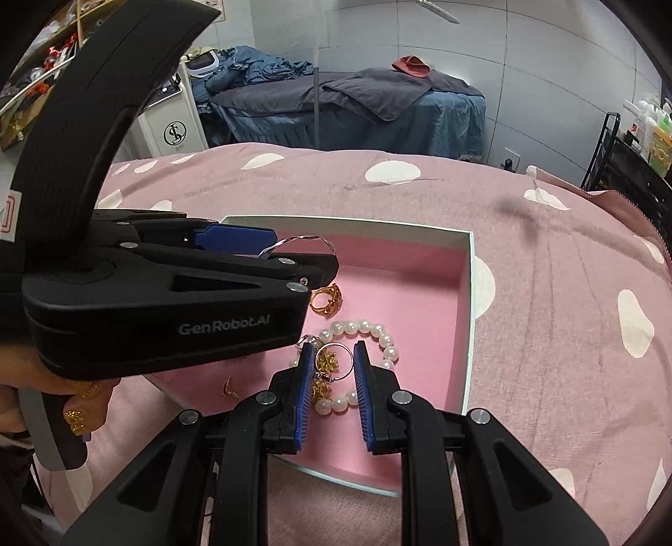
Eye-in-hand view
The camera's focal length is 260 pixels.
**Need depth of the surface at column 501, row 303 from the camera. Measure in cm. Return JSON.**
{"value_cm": 16.1}

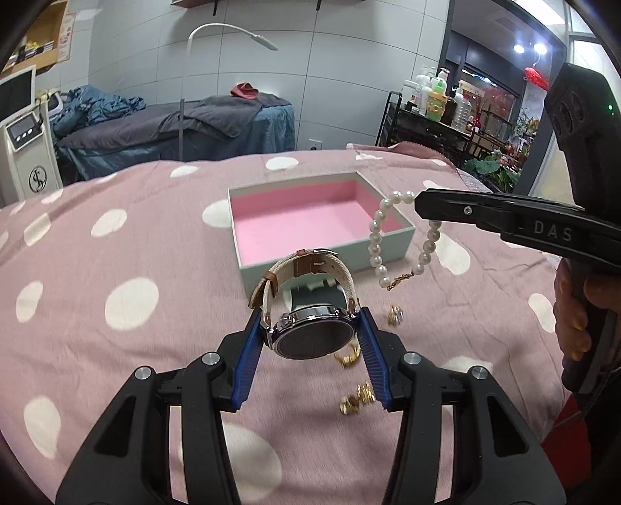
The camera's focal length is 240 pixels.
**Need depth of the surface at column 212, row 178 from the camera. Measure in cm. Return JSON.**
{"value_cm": 40.1}

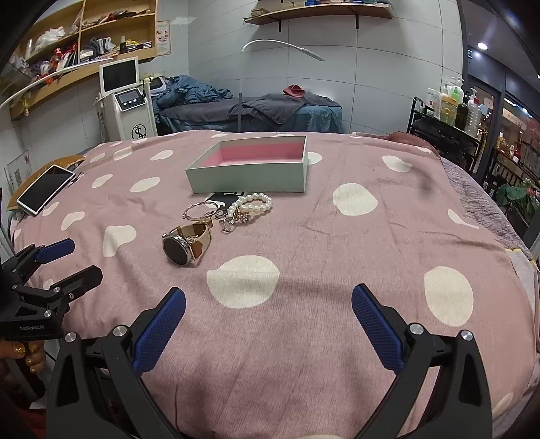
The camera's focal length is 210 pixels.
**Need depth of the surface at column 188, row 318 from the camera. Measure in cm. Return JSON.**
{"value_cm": 15.4}

